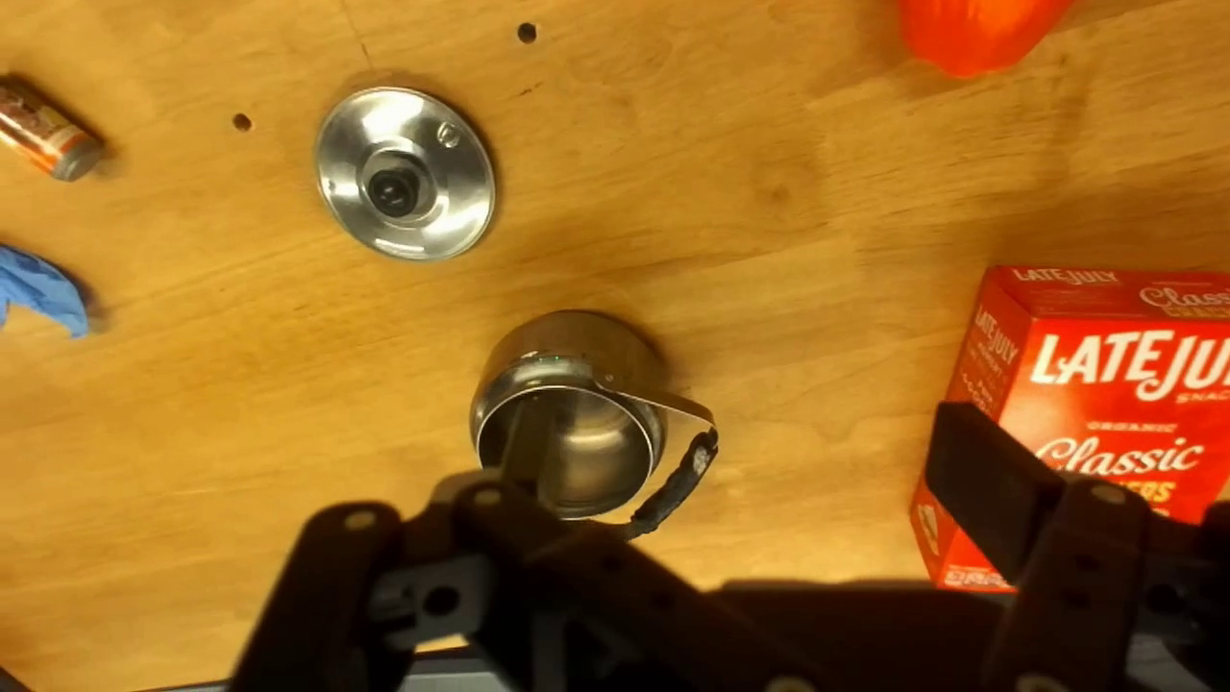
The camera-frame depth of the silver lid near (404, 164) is 14 in.
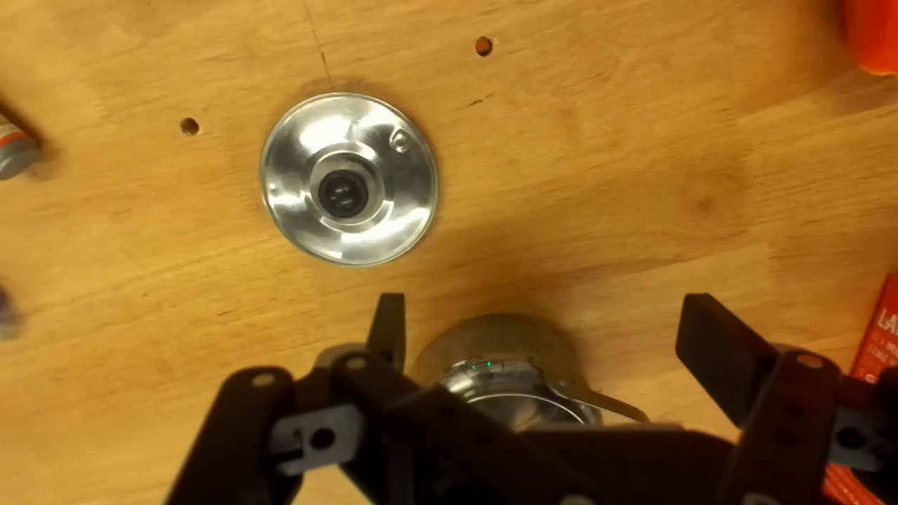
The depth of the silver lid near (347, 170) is 10 in.
